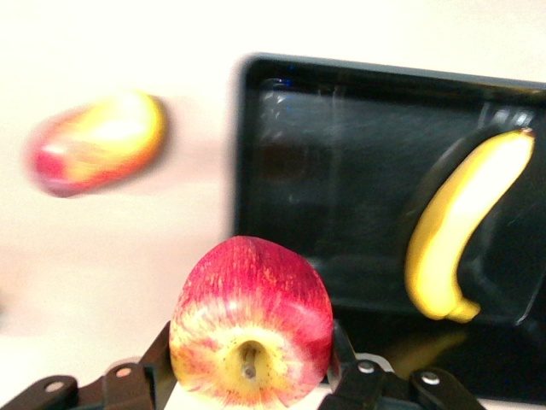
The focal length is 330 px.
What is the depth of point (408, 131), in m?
0.29
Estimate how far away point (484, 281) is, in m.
0.34
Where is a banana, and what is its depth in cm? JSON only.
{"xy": [465, 198], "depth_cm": 27.4}
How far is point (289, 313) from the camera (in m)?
0.13
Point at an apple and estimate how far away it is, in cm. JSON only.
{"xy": [252, 320], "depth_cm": 12.5}
